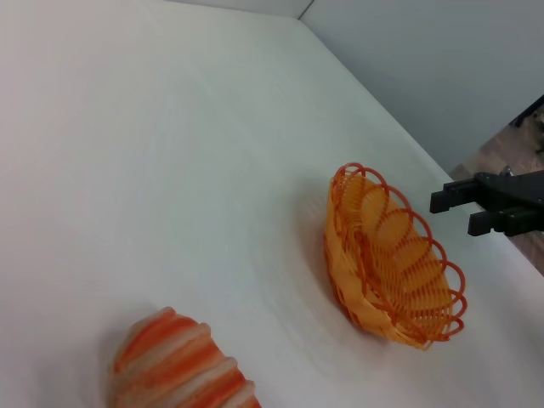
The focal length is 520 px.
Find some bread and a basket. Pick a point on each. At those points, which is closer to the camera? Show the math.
Bread: at (180, 366), depth ≈ 22.4 cm
Basket: at (393, 259), depth ≈ 45.6 cm
Comparison: 22.4 < 45.6
Closer to the camera: bread
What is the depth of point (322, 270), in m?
0.413
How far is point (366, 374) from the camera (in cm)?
36.5
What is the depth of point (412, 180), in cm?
68.2
